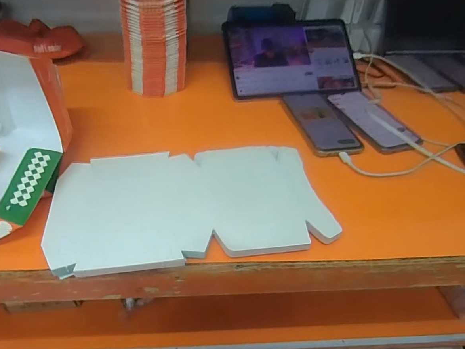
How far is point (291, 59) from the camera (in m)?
0.600
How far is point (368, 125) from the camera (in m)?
0.524
